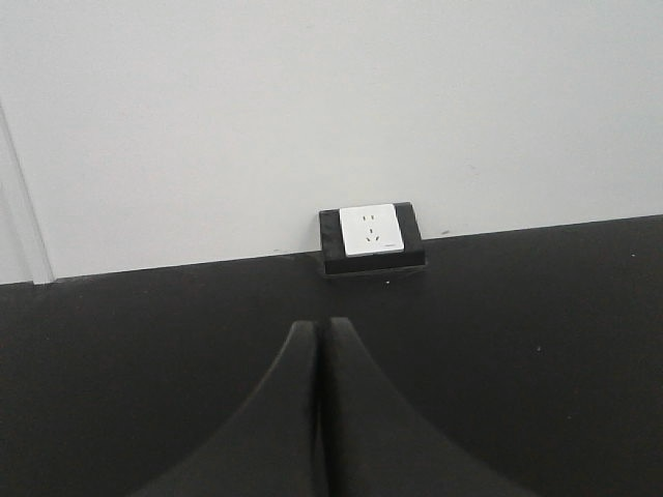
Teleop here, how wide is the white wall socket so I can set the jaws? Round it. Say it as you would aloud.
Nine centimetres

